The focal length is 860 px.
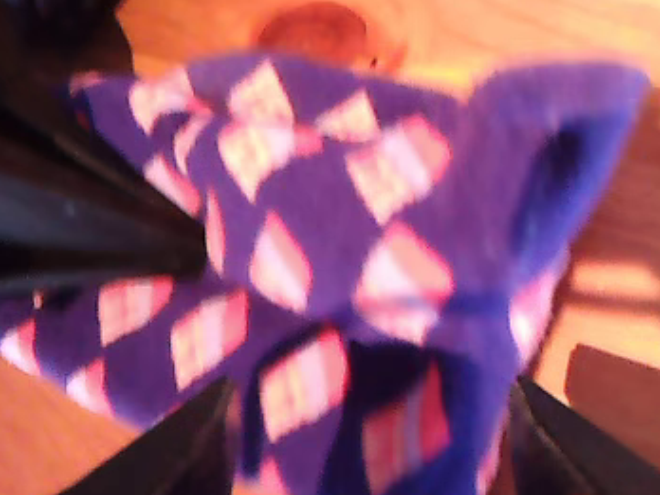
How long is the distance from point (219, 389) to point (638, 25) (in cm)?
10.3

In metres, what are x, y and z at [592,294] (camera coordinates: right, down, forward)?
(0.050, 0.009, 0.163)

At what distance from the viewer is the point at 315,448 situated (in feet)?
0.561

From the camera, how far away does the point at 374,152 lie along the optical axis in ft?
0.540

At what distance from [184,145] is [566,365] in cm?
9.4

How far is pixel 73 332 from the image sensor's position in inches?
8.51

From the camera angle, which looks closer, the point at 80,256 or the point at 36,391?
the point at 80,256

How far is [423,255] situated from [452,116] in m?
0.032

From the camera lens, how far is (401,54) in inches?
7.56

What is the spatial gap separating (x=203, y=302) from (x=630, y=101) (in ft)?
0.350

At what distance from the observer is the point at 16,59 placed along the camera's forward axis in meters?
0.209

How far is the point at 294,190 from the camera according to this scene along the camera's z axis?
0.169 metres

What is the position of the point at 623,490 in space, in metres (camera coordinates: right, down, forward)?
(0.032, 0.027, 0.095)

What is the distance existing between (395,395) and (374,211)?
0.035 metres

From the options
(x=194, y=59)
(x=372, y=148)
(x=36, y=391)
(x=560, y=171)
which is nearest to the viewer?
(x=560, y=171)

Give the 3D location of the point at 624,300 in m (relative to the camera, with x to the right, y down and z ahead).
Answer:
(0.055, 0.010, 0.159)

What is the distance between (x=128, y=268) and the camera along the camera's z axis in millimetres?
205

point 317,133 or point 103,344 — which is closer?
point 317,133

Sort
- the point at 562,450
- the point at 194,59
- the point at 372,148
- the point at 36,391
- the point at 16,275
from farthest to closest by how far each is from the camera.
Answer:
the point at 36,391 > the point at 194,59 > the point at 16,275 > the point at 372,148 > the point at 562,450

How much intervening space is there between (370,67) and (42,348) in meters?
0.107

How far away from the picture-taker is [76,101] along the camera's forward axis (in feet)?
0.725

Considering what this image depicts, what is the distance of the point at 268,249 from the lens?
0.174m

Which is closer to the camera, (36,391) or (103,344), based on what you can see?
(103,344)
